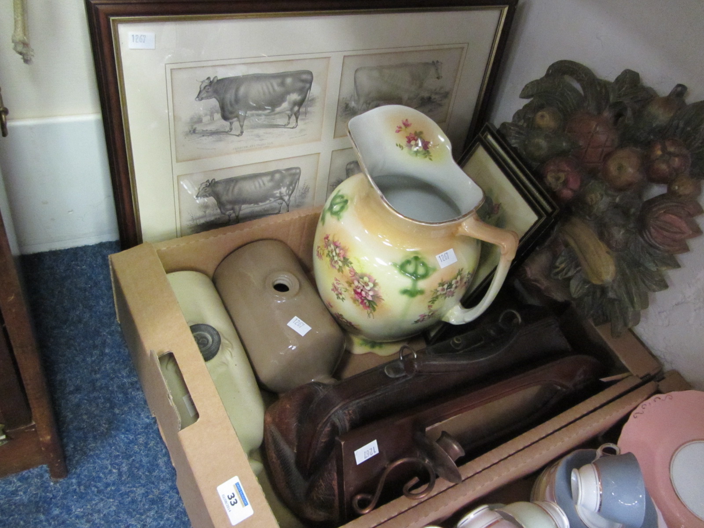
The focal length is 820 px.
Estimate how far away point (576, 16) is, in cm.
107.0
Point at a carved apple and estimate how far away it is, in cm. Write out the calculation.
Pixel: (562, 177)
Opposite edges: (555, 158), (570, 199)
Apparent span = √((570 - 555)² + (199 - 158)²) = 44 px
Physical span ≈ 5.5 cm
Distance = focal length × physical span / apparent span = 820 × 5.5 / 44 = 102.5 cm
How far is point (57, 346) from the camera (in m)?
1.114
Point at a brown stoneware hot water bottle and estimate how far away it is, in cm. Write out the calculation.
Pixel: (279, 316)
Opposite edges: (241, 247), (314, 379)
Apparent span = √((314 - 241)² + (379 - 247)²) = 151 px
Physical span ≈ 19.9 cm
Distance = focal length × physical span / apparent span = 820 × 19.9 / 151 = 108.1 cm
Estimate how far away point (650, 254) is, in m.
1.001
